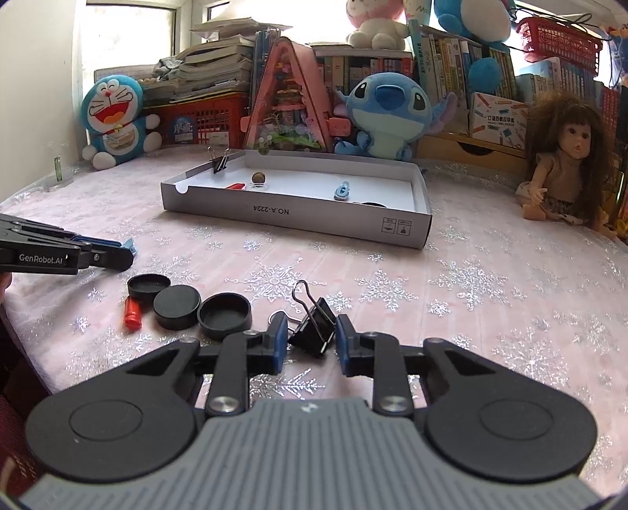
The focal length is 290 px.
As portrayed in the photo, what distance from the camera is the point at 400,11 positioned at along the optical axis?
489mm

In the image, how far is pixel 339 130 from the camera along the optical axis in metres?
0.498

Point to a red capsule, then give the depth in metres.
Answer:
[132,314], 0.160 metres

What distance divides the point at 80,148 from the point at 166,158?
0.909 ft

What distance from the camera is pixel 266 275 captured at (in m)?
0.223

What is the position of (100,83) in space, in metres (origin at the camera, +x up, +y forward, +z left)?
(0.412, 0.492, 0.521)

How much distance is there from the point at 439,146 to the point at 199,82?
560 millimetres

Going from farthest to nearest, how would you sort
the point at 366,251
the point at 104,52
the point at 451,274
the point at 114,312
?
the point at 104,52, the point at 366,251, the point at 451,274, the point at 114,312

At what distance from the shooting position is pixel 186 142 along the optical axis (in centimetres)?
68.7

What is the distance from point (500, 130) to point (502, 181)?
0.105m

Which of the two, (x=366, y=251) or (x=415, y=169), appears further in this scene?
(x=415, y=169)

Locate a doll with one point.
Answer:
[565, 165]

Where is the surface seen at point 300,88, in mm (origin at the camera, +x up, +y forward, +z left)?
(292, 469, 20)

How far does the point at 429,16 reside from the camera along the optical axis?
0.458 m

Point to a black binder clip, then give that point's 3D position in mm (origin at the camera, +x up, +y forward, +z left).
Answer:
(314, 326), at (-39, 146, -2)

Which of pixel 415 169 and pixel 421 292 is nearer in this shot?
pixel 421 292

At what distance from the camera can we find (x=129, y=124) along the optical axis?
59.3cm

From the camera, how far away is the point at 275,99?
0.496 meters

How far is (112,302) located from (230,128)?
55.1 cm

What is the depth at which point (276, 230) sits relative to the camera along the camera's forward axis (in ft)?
0.941
